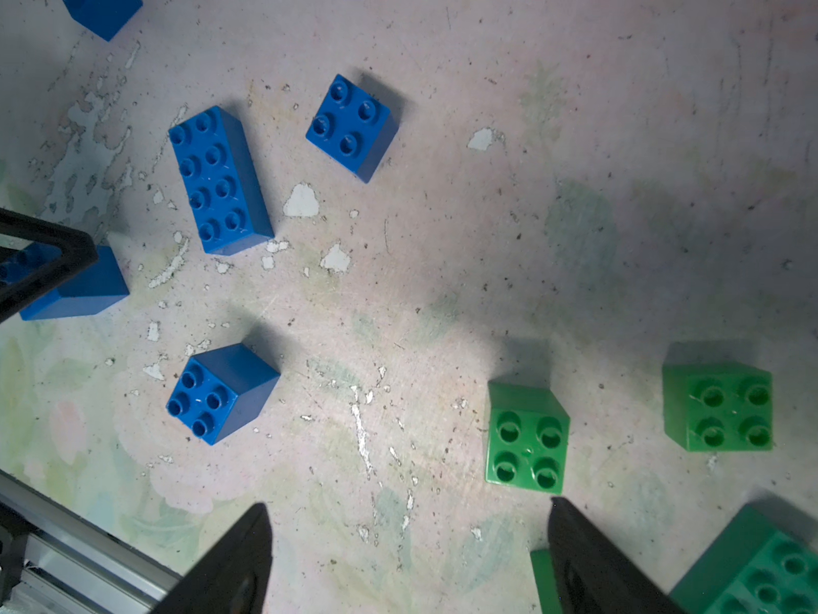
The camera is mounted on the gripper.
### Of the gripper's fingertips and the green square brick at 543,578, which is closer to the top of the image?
the gripper's fingertips

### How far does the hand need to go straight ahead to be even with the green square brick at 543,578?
about 3.7cm

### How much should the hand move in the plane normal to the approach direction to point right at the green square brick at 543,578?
7.0cm to the right, 9.8cm down

